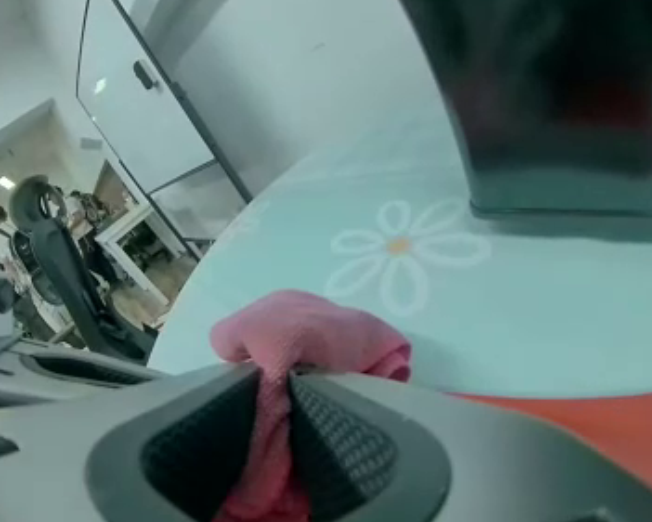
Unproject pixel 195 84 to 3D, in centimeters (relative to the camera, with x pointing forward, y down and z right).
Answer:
(104.6, -81.8, -58.3)

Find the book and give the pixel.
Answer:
(634,431)

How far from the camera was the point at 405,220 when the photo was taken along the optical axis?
28.6 centimetres

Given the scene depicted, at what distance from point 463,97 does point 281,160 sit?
1111 mm

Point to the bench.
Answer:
[569, 283]

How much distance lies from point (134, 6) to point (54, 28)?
1365 millimetres

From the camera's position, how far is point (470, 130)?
0.16 m

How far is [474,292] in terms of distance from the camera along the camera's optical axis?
0.19 m

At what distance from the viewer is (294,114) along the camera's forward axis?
948 mm

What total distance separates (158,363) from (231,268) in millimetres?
163

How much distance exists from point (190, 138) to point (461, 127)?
1014 millimetres

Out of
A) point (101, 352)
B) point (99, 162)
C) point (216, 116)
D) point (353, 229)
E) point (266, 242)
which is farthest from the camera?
point (99, 162)

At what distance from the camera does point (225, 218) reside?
188.4 cm

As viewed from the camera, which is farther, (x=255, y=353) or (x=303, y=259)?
(x=303, y=259)

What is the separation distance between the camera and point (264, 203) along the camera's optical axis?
53.9 centimetres

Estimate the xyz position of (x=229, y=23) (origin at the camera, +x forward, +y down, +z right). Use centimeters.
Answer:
(75.1, -85.4, -31.8)

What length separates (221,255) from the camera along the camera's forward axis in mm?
443

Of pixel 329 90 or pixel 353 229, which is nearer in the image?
pixel 353 229

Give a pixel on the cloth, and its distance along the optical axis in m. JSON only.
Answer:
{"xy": [309, 335], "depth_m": 0.113}

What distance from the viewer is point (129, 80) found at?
2.666ft
